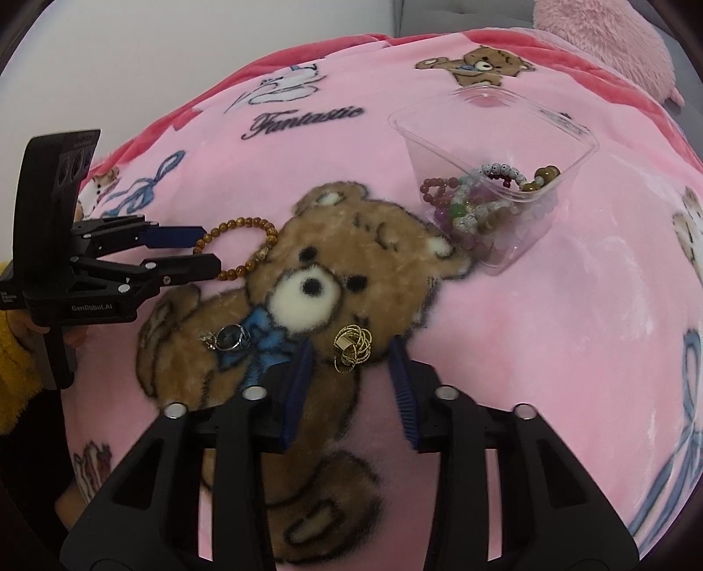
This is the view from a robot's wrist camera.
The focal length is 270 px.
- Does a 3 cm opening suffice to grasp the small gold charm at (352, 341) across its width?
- Yes
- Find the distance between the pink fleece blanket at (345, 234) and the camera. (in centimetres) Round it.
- 17 cm
